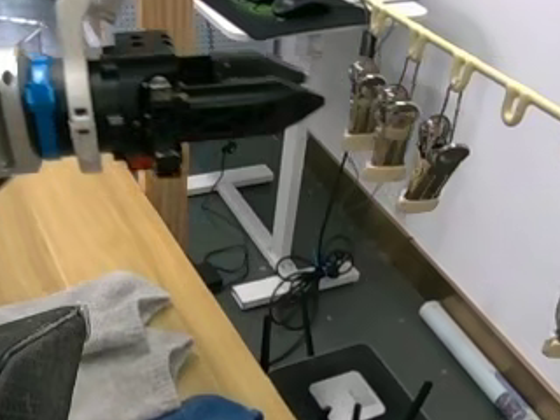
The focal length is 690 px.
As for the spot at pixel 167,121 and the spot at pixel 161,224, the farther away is the spot at pixel 161,224.
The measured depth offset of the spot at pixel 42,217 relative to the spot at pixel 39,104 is 308 millimeters.
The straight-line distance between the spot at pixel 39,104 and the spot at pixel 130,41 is 58 millimeters.
